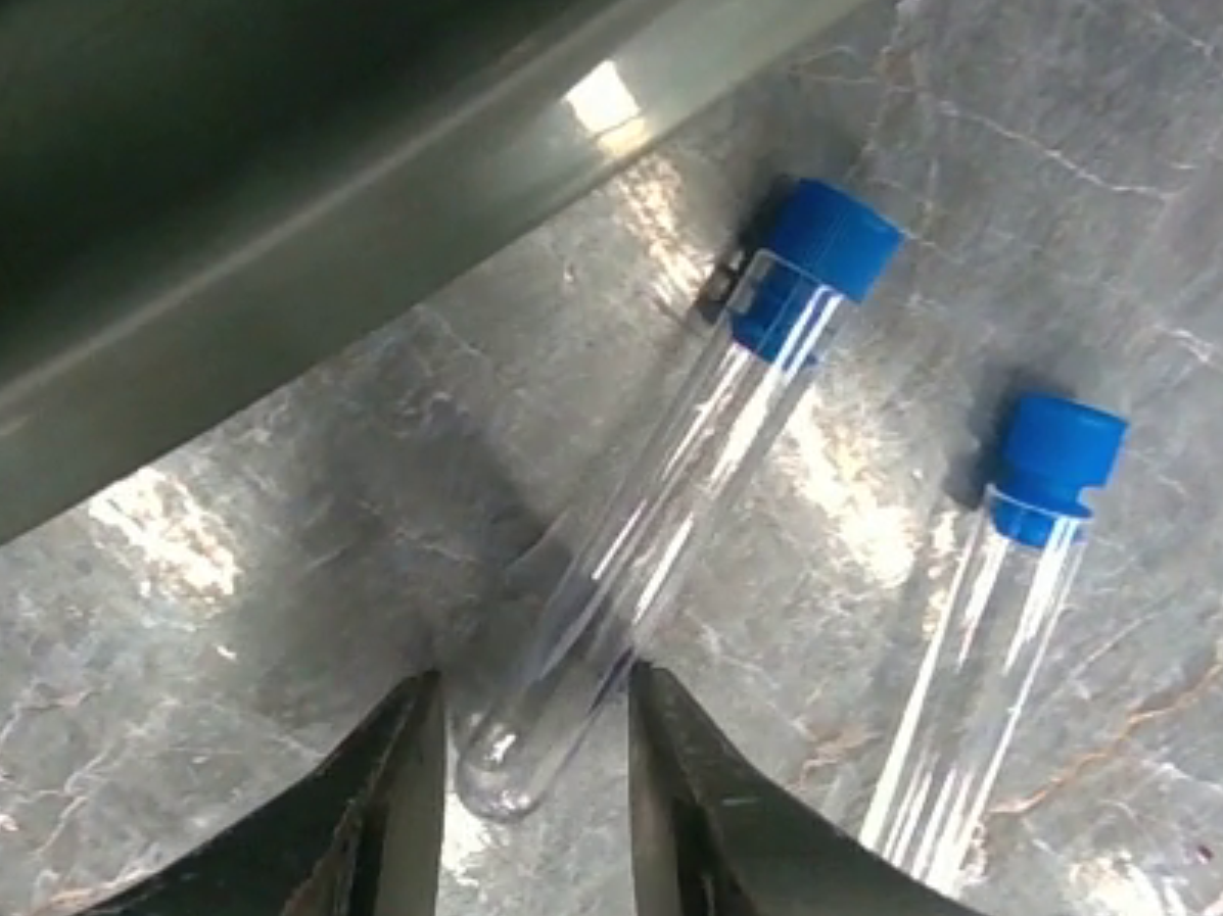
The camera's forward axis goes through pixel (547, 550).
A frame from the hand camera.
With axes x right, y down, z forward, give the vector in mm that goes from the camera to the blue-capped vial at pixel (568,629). [3, 10, 151]
